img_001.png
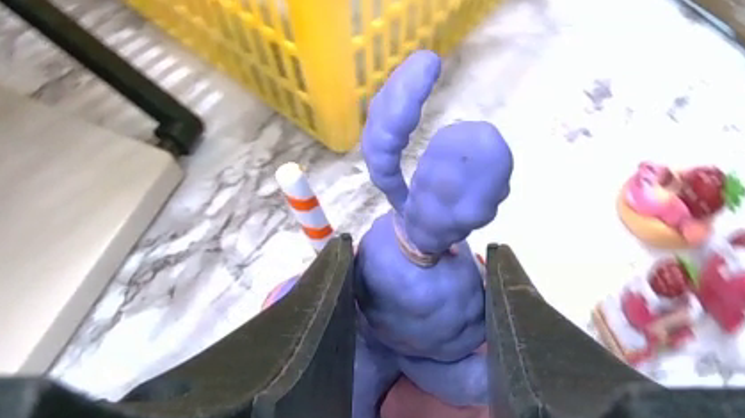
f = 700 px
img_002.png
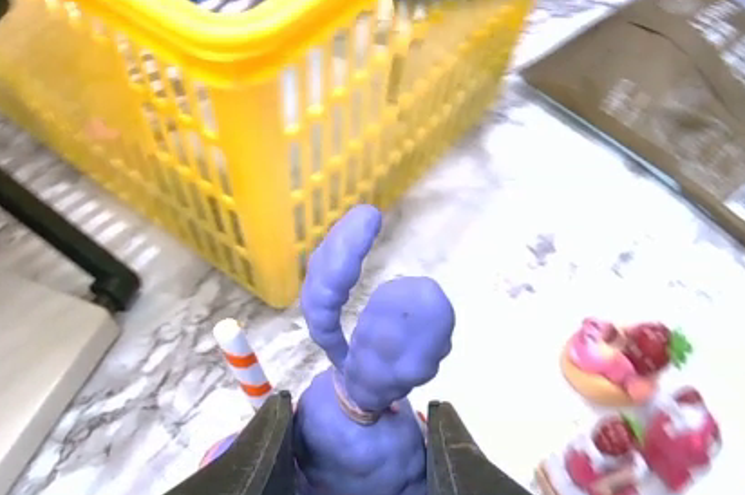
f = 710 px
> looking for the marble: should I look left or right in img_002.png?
Right
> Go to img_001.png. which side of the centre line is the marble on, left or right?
Right
